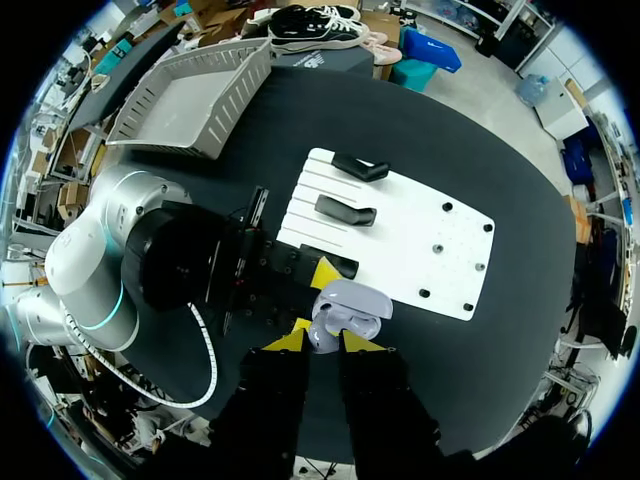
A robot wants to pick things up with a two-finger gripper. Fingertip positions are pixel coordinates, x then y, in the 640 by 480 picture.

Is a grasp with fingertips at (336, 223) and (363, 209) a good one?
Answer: No

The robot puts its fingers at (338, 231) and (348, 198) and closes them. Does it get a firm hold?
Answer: Yes

